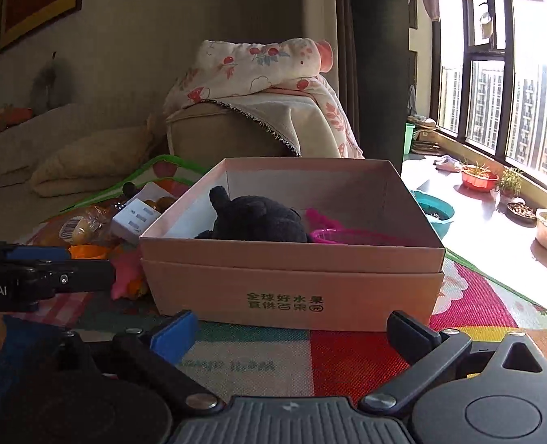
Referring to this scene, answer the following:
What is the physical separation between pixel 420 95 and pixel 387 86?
2757 mm

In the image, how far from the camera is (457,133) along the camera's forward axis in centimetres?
272.3

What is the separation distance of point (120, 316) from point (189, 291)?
7.5 cm

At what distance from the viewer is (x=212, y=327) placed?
20.3 cm

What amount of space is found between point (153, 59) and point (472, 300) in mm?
1387

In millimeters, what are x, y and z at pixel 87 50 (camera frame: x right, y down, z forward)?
(-892, -828, 1062)

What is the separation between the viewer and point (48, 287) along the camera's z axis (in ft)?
0.385

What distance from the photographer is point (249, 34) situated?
1083mm

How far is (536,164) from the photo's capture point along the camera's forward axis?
1.627 metres

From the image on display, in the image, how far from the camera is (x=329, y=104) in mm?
509

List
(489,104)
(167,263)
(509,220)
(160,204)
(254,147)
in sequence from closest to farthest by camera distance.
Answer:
1. (167,263)
2. (160,204)
3. (254,147)
4. (509,220)
5. (489,104)

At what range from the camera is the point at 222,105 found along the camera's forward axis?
449mm

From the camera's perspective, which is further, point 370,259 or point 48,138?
point 48,138

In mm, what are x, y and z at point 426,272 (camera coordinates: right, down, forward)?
(91, 29, 162)

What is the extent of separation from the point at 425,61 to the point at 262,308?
3.741m

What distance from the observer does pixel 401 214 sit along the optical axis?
259 millimetres

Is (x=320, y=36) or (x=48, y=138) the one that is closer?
(x=320, y=36)

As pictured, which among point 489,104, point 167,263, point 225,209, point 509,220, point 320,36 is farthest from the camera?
point 489,104

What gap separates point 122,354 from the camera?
0.074 meters

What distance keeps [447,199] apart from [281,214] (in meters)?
1.934

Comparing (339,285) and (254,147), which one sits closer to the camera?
(339,285)

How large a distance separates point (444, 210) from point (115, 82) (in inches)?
65.12

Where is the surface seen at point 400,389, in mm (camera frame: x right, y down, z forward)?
(29, 38, 57)
